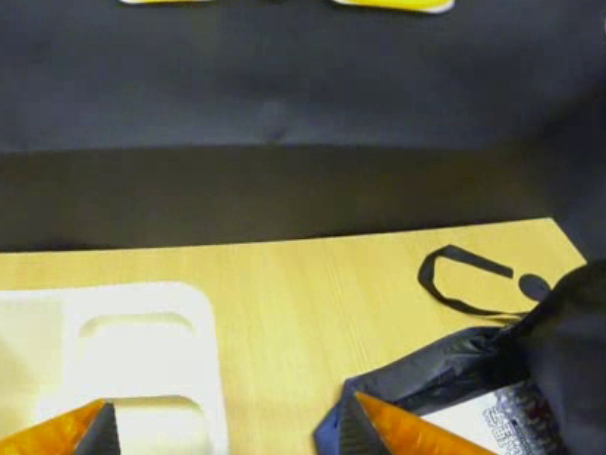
Q: Between the white bookshelf located at (123, 372) and the spot at (523, 306), which is further from where the shot was taken?
A: spot at (523, 306)
Q: At what distance from the camera does the spot at (565, 50) appear (millimeters)? Just the number.
A: 438
Q: Which is closer to where the photo was taken from, the spot at (354, 9) or the spot at (236, 341)?
A: spot at (354, 9)
Q: Not the pixel distance, the real one: how far is the white bookshelf located at (123, 372) from the spot at (354, 9) (millimeters)? Just the number.
A: 377
Q: Tell me how far it is between the spot at (236, 341) and the spot at (229, 56). Answer in millimeters. Just the number.
A: 329
Q: Tell me how far it is between the spot at (194, 256) and the spot at (565, 50). Answer in millimeters. Just the number.
A: 540
Q: What is the distance between the camera and the spot at (209, 372) (millimeters)? Just the number.
A: 270
Q: How far does the camera sit from the spot at (229, 56) (millimeters)? Just the number.
A: 394
